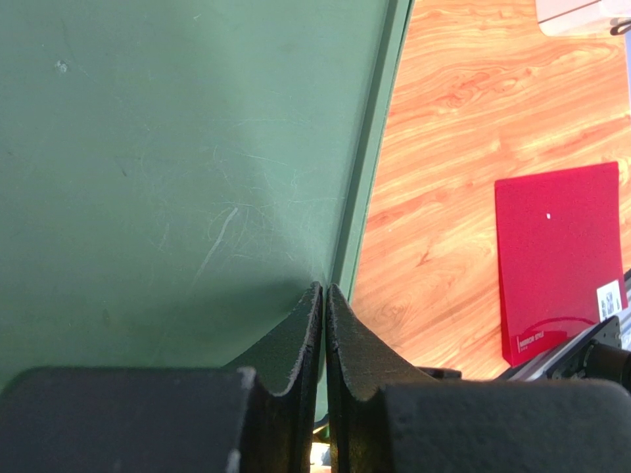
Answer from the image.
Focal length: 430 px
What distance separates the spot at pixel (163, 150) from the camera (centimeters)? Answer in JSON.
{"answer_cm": 12.5}
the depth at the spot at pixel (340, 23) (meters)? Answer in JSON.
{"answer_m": 0.151}
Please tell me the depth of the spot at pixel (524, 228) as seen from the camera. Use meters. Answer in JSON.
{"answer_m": 0.562}
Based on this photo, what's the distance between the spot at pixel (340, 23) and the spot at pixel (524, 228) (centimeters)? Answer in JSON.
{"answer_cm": 49.6}
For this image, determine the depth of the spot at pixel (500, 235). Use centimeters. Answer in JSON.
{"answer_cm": 53.8}
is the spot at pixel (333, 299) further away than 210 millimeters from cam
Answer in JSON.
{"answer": false}
